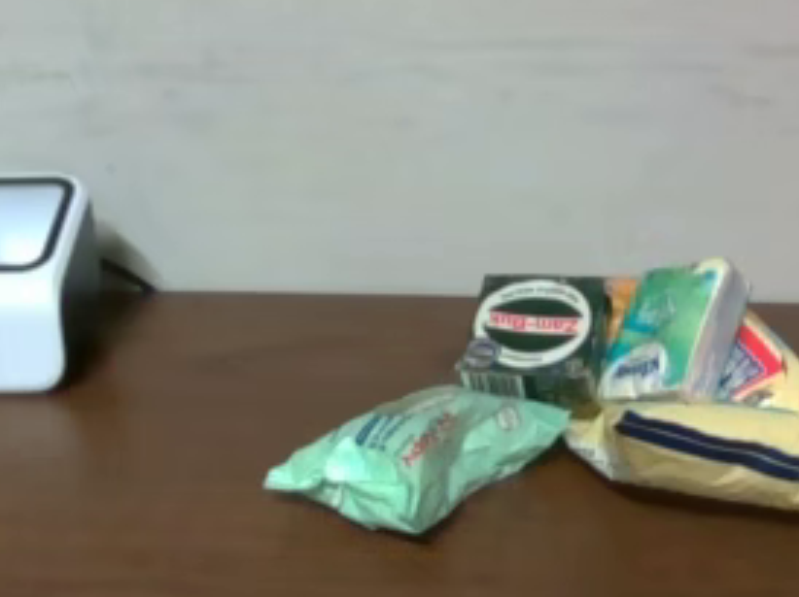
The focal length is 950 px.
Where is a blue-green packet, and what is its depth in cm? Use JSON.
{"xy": [438, 444], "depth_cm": 40.3}
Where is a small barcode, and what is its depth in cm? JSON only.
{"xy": [503, 385], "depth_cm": 44.0}
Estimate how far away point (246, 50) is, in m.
0.55
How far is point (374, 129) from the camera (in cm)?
56.3
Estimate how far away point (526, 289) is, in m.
0.46
